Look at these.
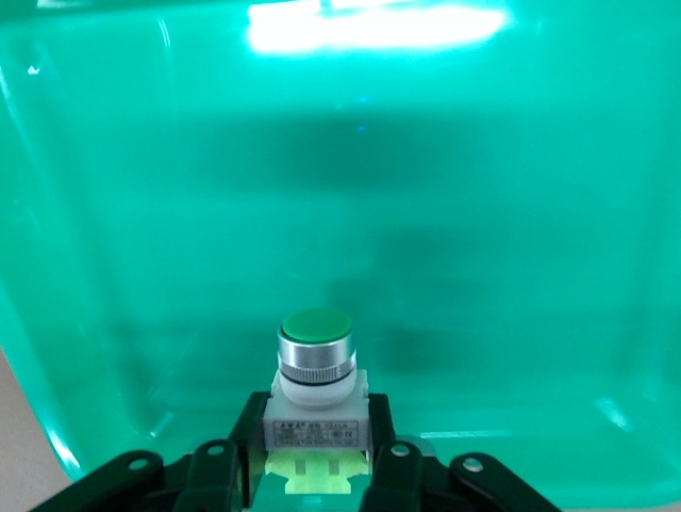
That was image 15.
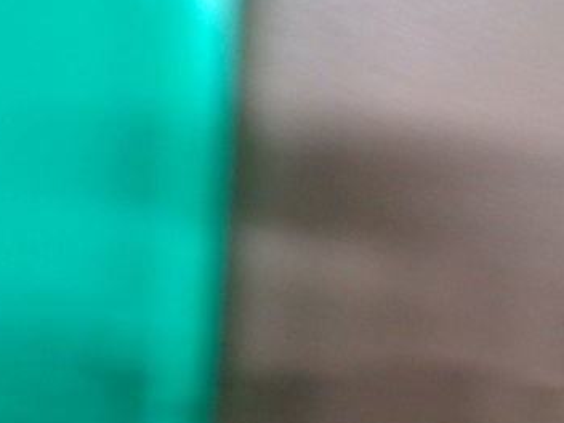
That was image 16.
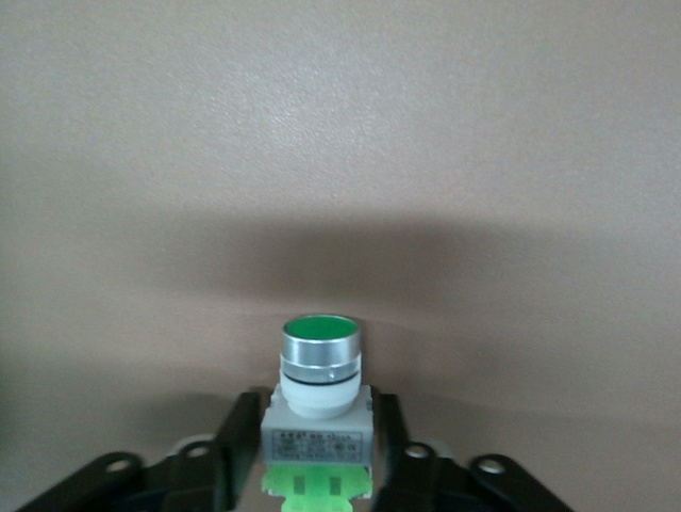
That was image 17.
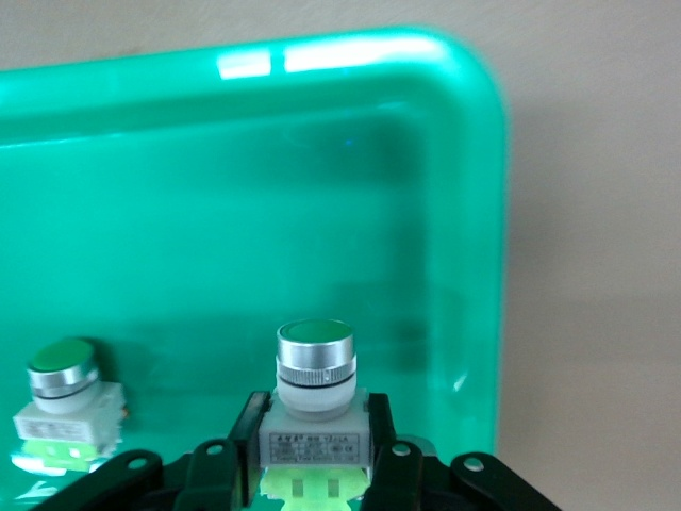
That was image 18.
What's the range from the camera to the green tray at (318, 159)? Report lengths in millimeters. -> About 174 mm from the camera.
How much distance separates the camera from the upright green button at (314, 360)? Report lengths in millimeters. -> 132 mm.
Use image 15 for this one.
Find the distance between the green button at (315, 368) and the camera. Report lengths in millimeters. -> It's 136 mm away.
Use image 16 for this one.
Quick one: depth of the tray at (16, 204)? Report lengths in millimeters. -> 222 mm from the camera.
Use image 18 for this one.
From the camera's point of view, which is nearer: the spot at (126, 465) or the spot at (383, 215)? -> Closer: the spot at (126, 465)
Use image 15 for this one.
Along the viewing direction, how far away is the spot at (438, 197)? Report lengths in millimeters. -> Looks like 177 mm.
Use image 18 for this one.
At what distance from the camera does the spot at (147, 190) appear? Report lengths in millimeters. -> Somewhere near 181 mm.
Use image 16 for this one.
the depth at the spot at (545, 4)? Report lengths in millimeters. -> It's 188 mm away.
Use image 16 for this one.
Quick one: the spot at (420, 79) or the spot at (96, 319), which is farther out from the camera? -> The spot at (96, 319) is further away.
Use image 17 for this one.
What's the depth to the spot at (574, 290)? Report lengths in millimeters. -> I'd say 148 mm.
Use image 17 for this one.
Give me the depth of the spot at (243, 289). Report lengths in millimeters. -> Close to 150 mm.
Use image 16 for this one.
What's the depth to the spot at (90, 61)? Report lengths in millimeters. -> 207 mm, roughly.
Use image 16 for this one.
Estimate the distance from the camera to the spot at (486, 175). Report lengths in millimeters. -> The spot at (486, 175) sits about 202 mm away.
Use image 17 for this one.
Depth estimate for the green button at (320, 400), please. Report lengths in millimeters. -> Estimated at 135 mm.
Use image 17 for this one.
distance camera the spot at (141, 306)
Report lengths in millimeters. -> Maybe 152 mm.
